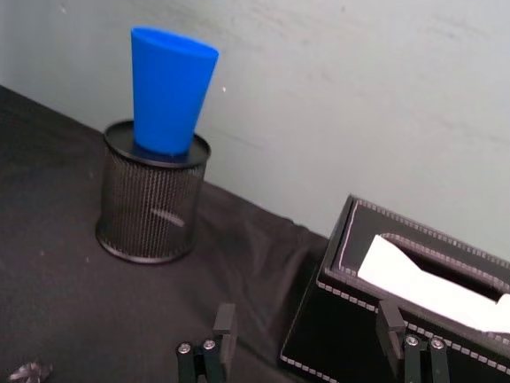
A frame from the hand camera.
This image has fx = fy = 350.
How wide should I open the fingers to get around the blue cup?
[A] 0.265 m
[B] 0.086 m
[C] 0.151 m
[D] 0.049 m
[D]
